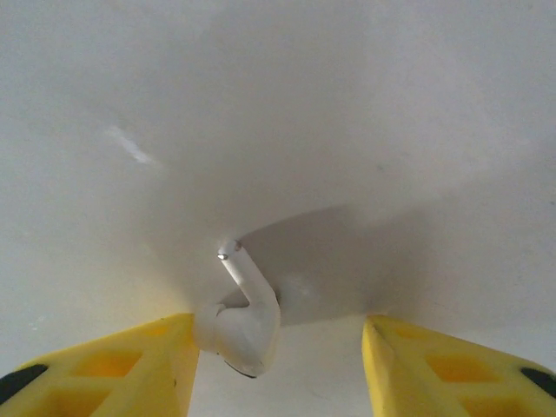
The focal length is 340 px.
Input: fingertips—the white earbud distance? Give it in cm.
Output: 1.5cm
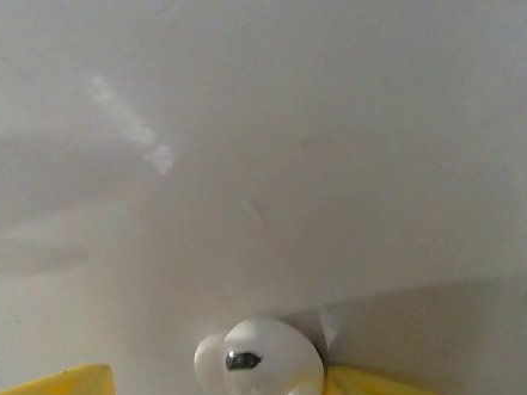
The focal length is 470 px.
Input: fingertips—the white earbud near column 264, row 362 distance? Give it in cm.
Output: 1.7cm
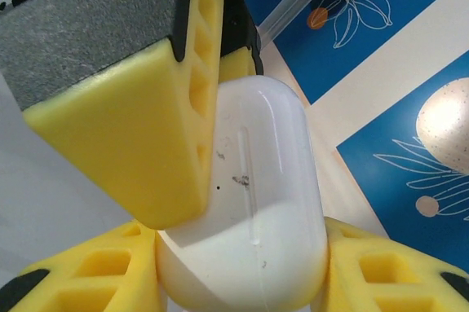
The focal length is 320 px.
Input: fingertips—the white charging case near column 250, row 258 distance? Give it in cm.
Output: 2.4cm
